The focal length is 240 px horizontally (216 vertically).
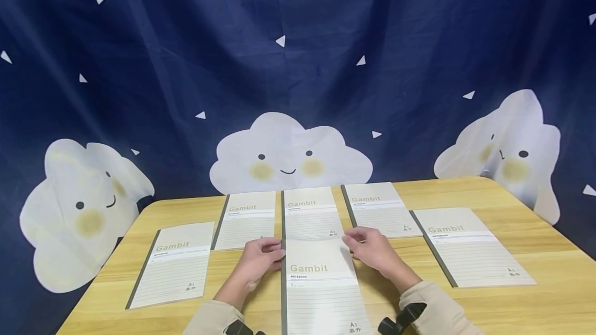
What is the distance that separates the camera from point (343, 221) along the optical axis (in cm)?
59.3

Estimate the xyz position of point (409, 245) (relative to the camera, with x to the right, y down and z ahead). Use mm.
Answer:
(240, 187, 523)

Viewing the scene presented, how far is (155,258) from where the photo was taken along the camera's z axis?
528mm

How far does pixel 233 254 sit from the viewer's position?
532 mm

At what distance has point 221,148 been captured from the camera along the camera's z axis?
64.3 cm

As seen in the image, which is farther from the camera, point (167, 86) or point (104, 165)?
point (104, 165)

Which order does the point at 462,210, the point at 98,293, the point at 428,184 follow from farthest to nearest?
1. the point at 428,184
2. the point at 462,210
3. the point at 98,293

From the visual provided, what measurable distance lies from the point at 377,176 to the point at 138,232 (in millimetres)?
658

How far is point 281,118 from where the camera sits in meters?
0.589

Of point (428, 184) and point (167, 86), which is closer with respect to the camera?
point (167, 86)

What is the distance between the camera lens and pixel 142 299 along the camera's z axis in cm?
45.3

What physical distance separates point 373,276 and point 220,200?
1.479 feet

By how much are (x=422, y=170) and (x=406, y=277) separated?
1.275 ft

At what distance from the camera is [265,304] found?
16.86 inches

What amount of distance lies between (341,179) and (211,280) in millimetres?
432

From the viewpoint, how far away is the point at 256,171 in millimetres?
680

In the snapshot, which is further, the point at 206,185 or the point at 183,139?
the point at 206,185

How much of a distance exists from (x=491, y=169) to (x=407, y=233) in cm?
41.0

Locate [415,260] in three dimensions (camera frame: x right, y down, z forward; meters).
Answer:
(0.235, 0.208, 0.488)

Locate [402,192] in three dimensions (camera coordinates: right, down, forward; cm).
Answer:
(28.1, 7.5, 66.1)

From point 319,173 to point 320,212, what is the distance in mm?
130

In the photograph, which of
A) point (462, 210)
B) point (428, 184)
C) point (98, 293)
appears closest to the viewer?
point (98, 293)

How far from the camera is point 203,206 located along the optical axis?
26.55 inches
